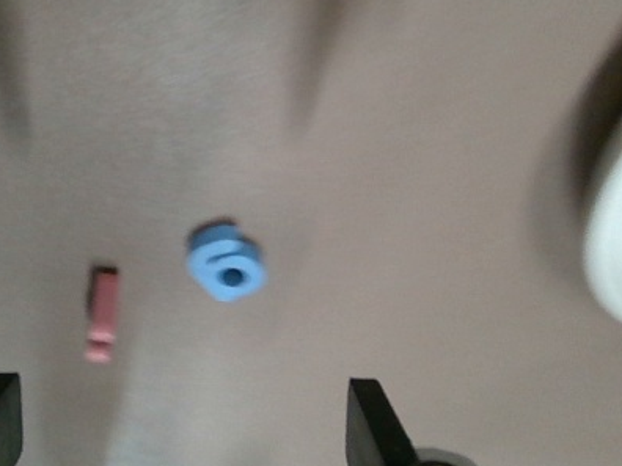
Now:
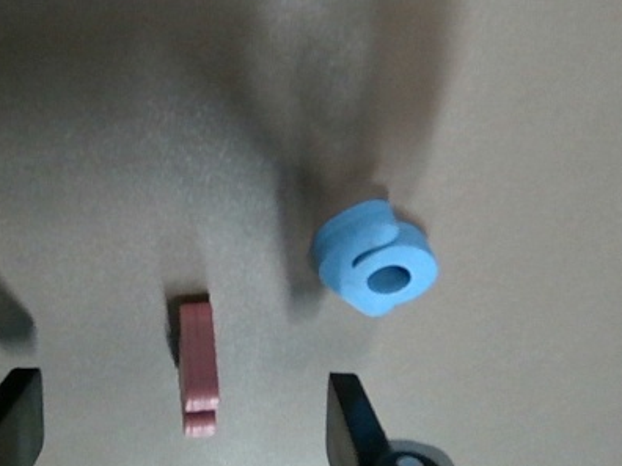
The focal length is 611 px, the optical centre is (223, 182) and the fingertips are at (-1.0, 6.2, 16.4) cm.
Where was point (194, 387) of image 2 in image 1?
[98, 326]
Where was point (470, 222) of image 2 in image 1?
[297, 247]
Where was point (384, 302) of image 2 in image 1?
[228, 292]
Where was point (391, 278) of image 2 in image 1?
[235, 277]
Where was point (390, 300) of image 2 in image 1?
[233, 291]
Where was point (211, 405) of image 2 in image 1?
[108, 339]
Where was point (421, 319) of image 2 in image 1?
[258, 311]
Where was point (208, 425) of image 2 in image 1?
[102, 352]
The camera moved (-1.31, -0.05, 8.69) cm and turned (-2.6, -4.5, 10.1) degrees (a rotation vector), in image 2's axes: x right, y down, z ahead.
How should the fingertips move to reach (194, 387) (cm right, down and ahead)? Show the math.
Match in image 1: (98, 326)
Lens distortion: small
Corrected for the turn = (98, 326) rotated by (2.6, 4.5, -10.1) degrees = (172, 311)
Parallax in y = 311 - 387 = -76 px
Pixels from centre = 311 - 182 = 129 px
Depth = (focal length * move down - pixels from centre * move ahead) / parallax = (611 * (-0.05) - 129 * 8.69) / (-76) = (-30.55 - 1121.01) / (-76) = -1151.56 / (-76) = 15.2 cm
Right of the camera = (x - centre x) * depth / focal length = (194 - 223) * 15.2 / 611 = -0.7 cm
Down from the camera = (y - centre y) * depth / focal length = (387 - 182) * 15.2 / 611 = 5.1 cm
From the fingertips = (right, down, depth) - fingertips = (-0.7, 5.1, 15.2) - (-1.0, 6.2, 16.4) = (0.3, -1.1, -1.2) cm
Would the fingertips close on that exact spot? maybe
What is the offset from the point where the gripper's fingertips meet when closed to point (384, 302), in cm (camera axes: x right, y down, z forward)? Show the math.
Match in image 1: (228, 292)
Lens distortion: small
Corrected for the turn = (228, 292) rotated by (2.6, 4.5, -10.1) degrees = (292, 257)
Parallax in x = 292 - 384 = -92 px
Pixels from centre = 292 - 223 = 69 px
Depth = (focal length * move right - pixels from centre * move ahead) / parallax = (611 * (-1.31) - 69 * 8.69) / (-92) = (-800.41 - 599.61) / (-92) = -1400.02 / (-92) = 15.2 cm
Right of the camera = (x - centre x) * depth / focal length = (384 - 223) * 15.2 / 611 = 4.0 cm
Down from the camera = (y - centre y) * depth / focal length = (302 - 182) * 15.2 / 611 = 3.0 cm
From the fingertips = (right, down, depth) - fingertips = (4.0, 3.0, 15.2) - (-1.0, 6.2, 16.4) = (5.0, -3.2, -1.2) cm
Would the fingertips close on that exact spot? no
